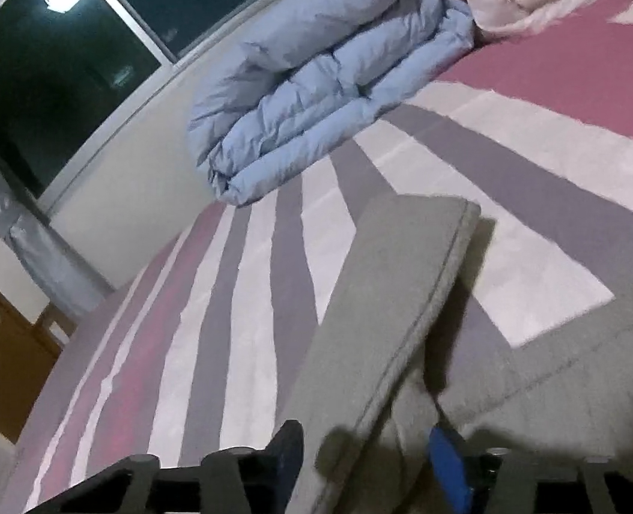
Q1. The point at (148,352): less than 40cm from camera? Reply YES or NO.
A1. NO.

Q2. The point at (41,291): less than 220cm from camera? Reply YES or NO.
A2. YES.

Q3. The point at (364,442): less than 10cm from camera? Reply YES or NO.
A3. NO.

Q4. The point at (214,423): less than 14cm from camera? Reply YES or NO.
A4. NO.

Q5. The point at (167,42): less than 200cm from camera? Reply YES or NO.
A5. YES.

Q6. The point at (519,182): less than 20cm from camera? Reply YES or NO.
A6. NO.

